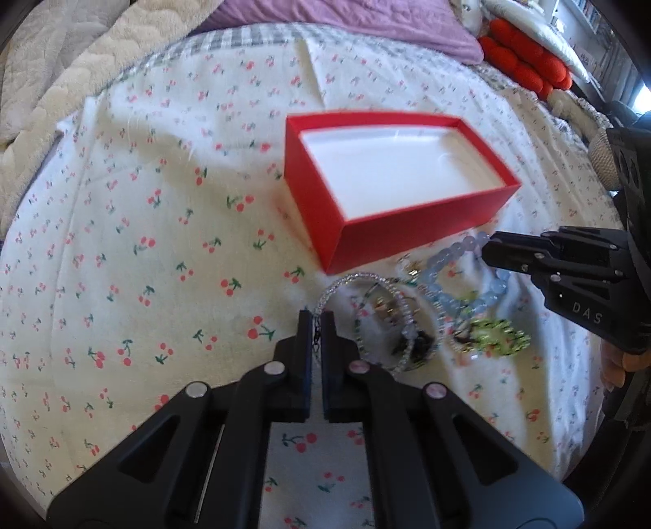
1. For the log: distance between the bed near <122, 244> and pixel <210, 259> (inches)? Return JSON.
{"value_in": 3.1}
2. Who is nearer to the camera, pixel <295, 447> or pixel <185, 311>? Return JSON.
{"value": "pixel <295, 447>"}
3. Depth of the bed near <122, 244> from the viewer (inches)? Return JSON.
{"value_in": 5.7}
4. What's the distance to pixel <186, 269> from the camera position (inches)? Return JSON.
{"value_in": 5.7}
